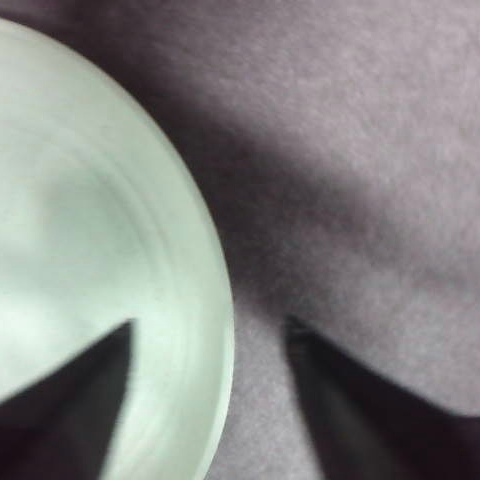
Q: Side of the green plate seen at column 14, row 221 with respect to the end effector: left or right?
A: Left
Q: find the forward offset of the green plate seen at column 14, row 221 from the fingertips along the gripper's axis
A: 0.052 metres
